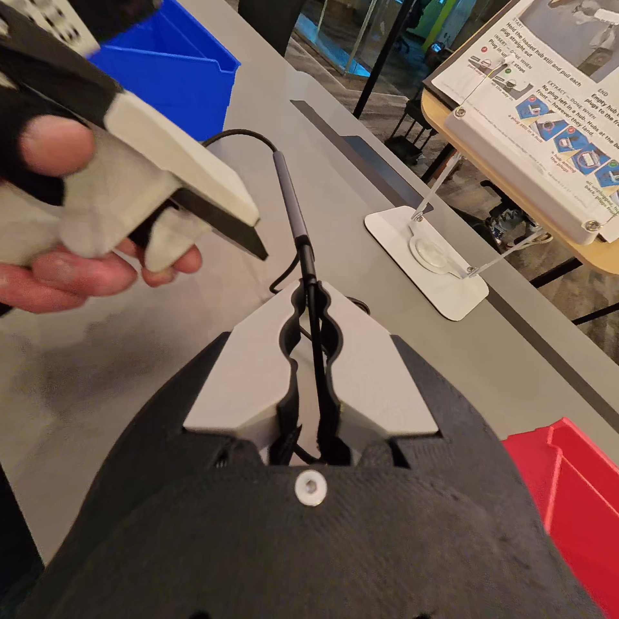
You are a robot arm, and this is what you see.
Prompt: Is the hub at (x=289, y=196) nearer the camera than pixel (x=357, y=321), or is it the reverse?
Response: Pixel (x=357, y=321).

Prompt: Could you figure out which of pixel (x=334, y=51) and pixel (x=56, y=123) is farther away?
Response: Pixel (x=334, y=51).

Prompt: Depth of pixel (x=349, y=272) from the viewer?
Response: 36.4 centimeters.

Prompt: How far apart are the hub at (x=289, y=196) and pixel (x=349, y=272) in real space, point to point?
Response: 21.7 centimeters.

